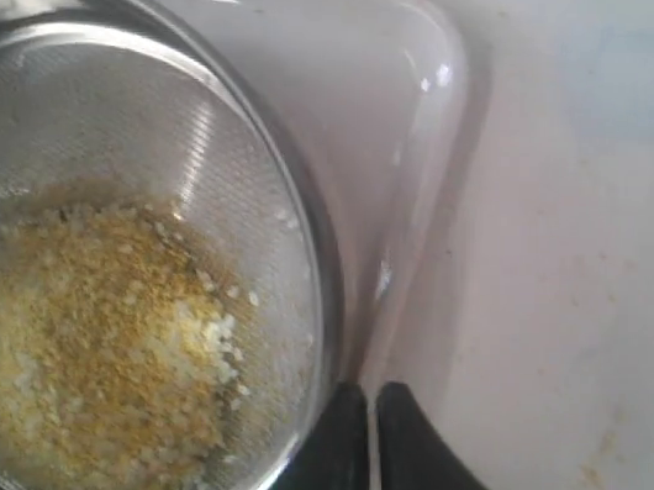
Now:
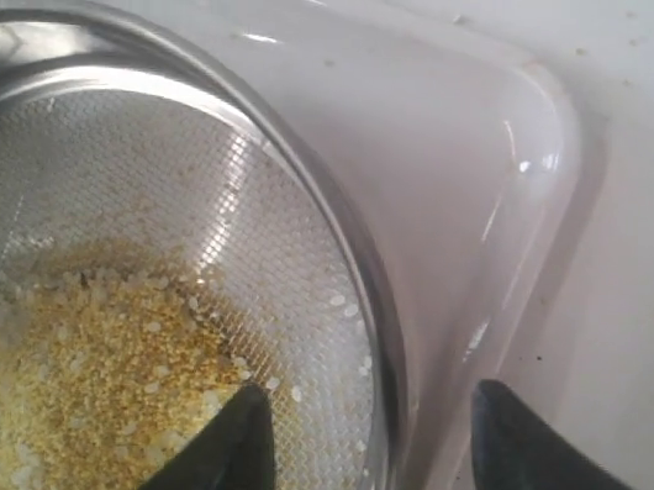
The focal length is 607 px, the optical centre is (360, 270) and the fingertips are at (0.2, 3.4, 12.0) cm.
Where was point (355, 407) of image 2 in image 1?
[304, 306]
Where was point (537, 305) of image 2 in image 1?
[444, 210]
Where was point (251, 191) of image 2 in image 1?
[203, 127]
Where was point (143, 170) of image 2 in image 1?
[108, 115]
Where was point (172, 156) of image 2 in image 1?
[132, 100]
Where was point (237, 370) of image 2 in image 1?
[202, 283]
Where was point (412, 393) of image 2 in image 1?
[349, 294]
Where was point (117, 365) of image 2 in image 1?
[98, 283]
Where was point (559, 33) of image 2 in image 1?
out of view
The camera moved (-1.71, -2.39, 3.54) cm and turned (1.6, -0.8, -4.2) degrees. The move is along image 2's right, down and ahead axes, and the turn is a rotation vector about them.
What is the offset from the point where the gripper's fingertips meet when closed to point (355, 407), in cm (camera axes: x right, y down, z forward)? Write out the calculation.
Match in image 1: (304, 306)
Lens distortion: small
Without the rotation = (304, 306) rotated by (-1.6, 0.8, 4.2) degrees = (309, 319)
Shift in y = 319 − 407 = -88 px
Pixels from centre = 319 − 270 = 49 px
Depth = (focal length × move down − pixels from centre × move ahead) / shift = (607 × (-2.39) − 49 × 3.54) / (-88) = (-1450.73 − 173.46) / (-88) = -1624.19 / (-88) = 18.5 cm
Right of the camera = (x − centre x) × depth / focal length = (355 − 360) × 18.5 / 607 = -0.2 cm
Down from the camera = (y − centre y) × depth / focal length = (407 − 270) × 18.5 / 607 = 4.2 cm
From the fingertips = (right, down, depth) − fingertips = (-0.2, 4.2, 18.5) − (0.2, 3.4, 12.0) = (-0.4, 0.8, 6.5) cm
Would closing now pinch that exact spot? no
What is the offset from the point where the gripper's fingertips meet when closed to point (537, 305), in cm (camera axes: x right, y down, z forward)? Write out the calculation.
Match in image 1: (444, 210)
Lens distortion: small
Without the rotation = (444, 210) rotated by (-1.6, 0.8, 4.2) degrees = (456, 234)
Shift in x = 456 − 537 = -81 px
Pixels from centre = 456 − 360 = 96 px
Depth = (focal length × move right − pixels from centre × move ahead) / shift = (607 × (-1.71) − 96 × 3.54) / (-81) = (-1037.97 − 339.84) / (-81) = -1377.81 / (-81) = 17.0 cm
Right of the camera = (x − centre x) × depth / focal length = (537 − 360) × 17.0 / 607 = 5.0 cm
Down from the camera = (y − centre y) × depth / focal length = (305 − 270) × 17.0 / 607 = 1.0 cm
From the fingertips = (right, down, depth) − fingertips = (5.0, 1.0, 17.0) − (0.2, 3.4, 12.0) = (4.8, -2.4, 5.0) cm
Would closing now pinch that exact spot? no
